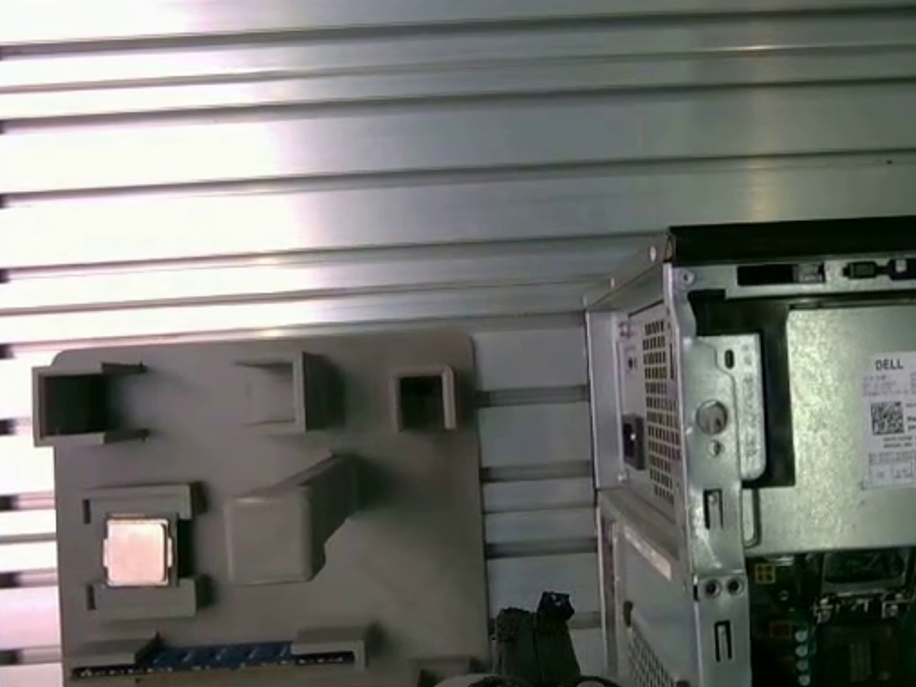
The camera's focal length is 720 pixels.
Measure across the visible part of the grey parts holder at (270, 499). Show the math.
Actual size ≈ 21.8 cm
Opposite edges: (58, 556), (480, 530)
Size in pixels = sqrt((480 - 58)^2 + (556 - 530)^2) = 423 px
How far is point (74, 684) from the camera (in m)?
0.36
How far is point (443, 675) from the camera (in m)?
0.36
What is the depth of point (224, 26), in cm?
38.3
